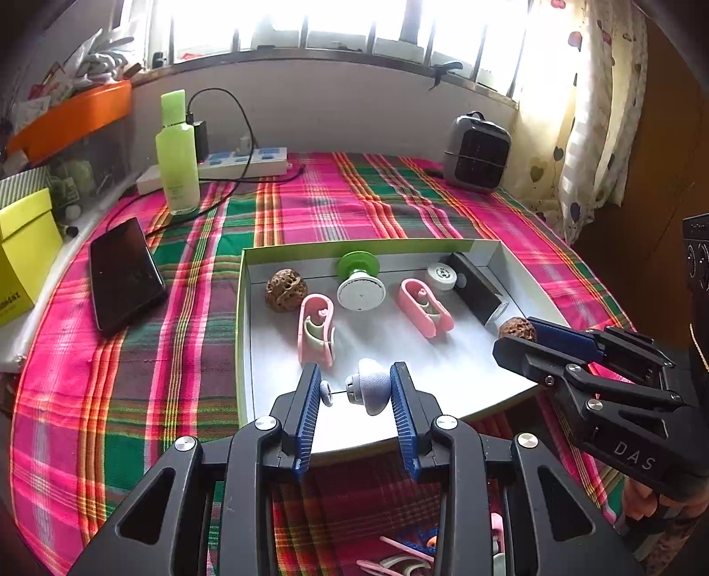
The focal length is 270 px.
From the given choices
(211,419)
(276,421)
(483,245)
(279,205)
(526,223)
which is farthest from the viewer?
(526,223)

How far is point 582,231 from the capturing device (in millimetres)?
767

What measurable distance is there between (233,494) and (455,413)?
0.476 feet

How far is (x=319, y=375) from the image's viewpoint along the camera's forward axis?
0.116m

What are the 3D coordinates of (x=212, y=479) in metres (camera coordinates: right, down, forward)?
(-0.043, 0.054, 0.062)

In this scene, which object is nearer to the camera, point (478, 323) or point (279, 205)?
point (478, 323)

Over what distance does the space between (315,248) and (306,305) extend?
47 millimetres

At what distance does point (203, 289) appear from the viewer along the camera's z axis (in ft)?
0.655

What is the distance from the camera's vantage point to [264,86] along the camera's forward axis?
1.300 feet

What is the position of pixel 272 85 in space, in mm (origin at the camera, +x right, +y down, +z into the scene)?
(-164, -429, 400)

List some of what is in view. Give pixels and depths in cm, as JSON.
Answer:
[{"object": "white tray", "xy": [510, 262], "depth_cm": 23.5}, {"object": "small white mushroom-shaped knob", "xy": [371, 390], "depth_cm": 10.6}, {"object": "plaid cloth", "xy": [133, 399], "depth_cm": 12.8}]

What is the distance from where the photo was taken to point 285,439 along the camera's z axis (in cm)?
7.3

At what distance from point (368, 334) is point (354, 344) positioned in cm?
1.4

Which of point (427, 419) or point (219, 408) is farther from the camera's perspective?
point (219, 408)

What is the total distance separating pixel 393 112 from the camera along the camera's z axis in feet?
1.637

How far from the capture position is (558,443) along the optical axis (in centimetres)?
14.1

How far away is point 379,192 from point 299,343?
0.916ft

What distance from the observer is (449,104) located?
50.1cm
